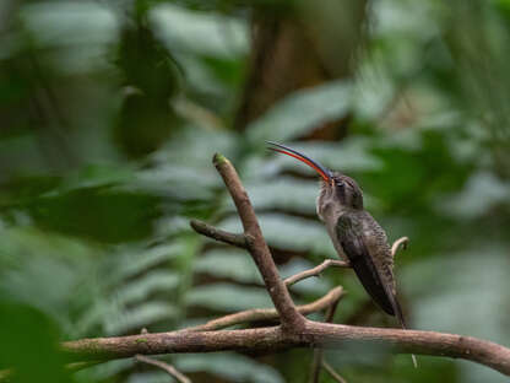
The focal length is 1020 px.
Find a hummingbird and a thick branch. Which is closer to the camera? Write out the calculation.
Hummingbird: pixel (356, 235), depth ≈ 61.8 cm
Thick branch: pixel (324, 339), depth ≈ 47.1 cm
Compare the depths: 47.1 < 61.8
Closer: thick branch
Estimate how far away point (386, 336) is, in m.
0.478
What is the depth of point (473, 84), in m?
0.319
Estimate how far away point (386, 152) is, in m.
0.901
